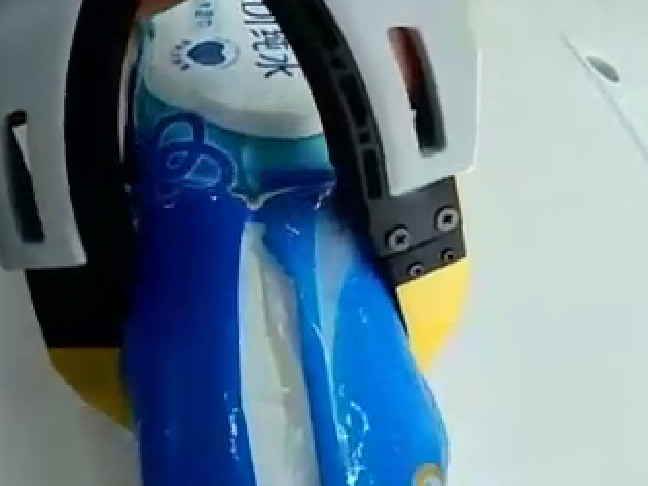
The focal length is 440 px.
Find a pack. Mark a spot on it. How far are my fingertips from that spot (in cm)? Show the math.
Where the fingertips would meet: at (332, 471), depth ≈ 12.8 cm
Pack: at (276, 382), depth ≈ 8.2 cm
Ahead = object depth - fingertip depth = 8.2 - 12.8 = -4.6 cm
Right of the fingertips ≈ -1.5 cm
Down from the fingertips ≈ -3.9 cm
Distance = sqrt(ahead^2 + right^2 + down^2) = sqrt((-4.6)^2 + (-1.5)^2 + (-3.9)^2) = 6.2 cm
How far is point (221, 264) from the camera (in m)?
0.089
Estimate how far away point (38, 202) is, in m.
0.073
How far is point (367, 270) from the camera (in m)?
0.099
